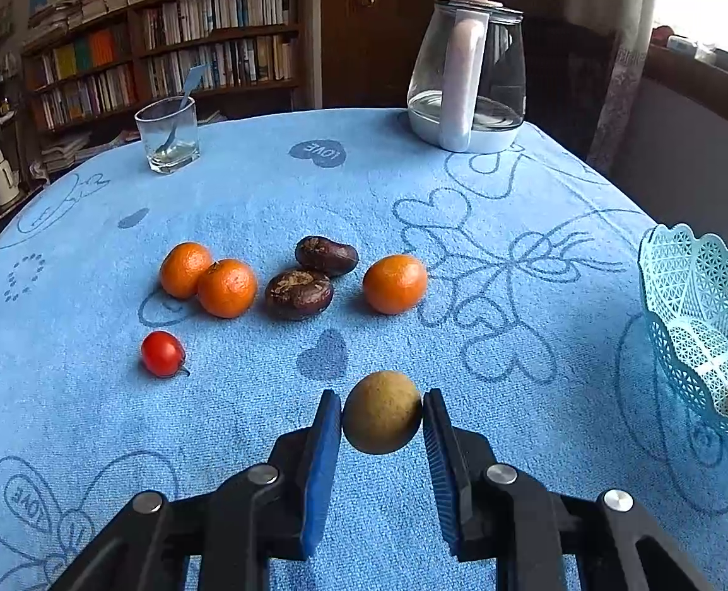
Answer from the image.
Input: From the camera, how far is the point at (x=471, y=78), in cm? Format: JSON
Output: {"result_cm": 33.9}
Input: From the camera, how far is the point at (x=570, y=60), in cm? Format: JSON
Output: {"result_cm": 89.6}
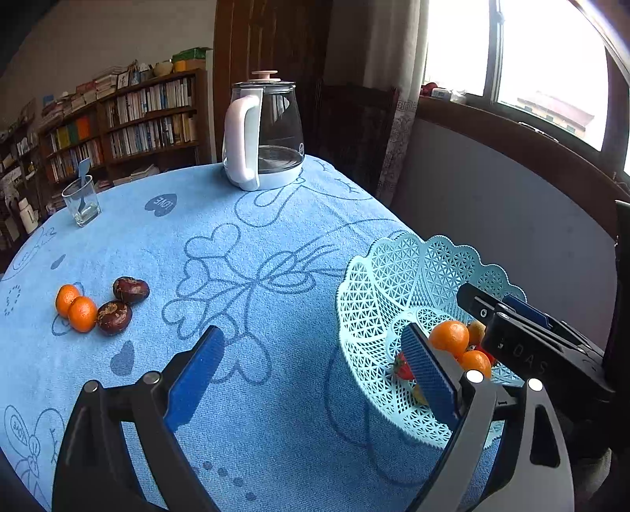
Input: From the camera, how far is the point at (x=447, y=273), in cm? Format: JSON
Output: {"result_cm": 24.2}
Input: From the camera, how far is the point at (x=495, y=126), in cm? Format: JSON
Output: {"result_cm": 50.1}
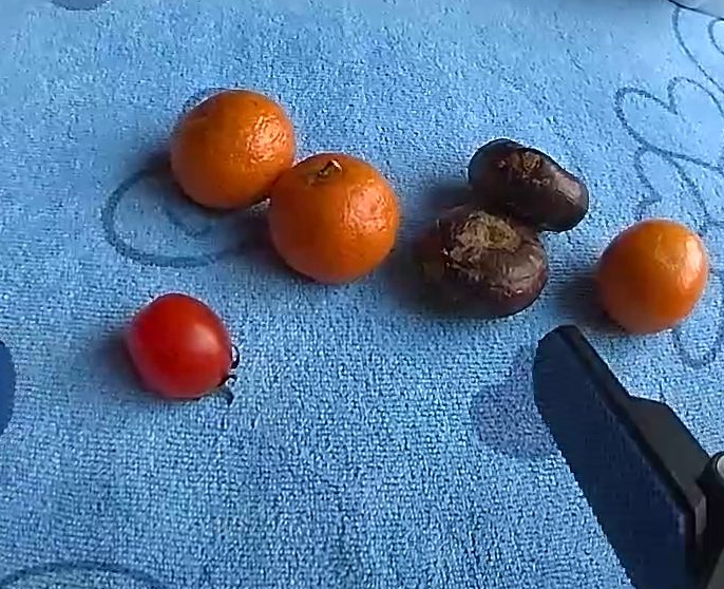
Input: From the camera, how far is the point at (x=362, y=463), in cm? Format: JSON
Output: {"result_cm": 17.0}
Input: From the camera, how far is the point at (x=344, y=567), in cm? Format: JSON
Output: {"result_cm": 15.4}
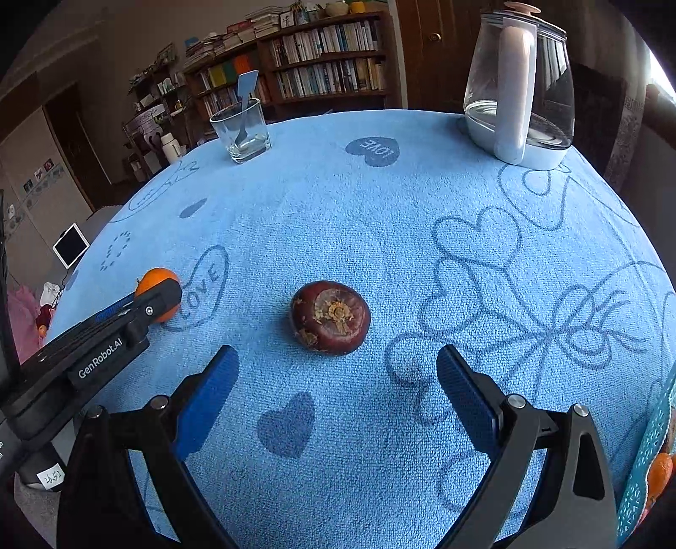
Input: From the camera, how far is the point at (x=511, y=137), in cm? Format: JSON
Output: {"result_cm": 17.4}
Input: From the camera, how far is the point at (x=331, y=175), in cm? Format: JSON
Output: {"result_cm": 24.4}
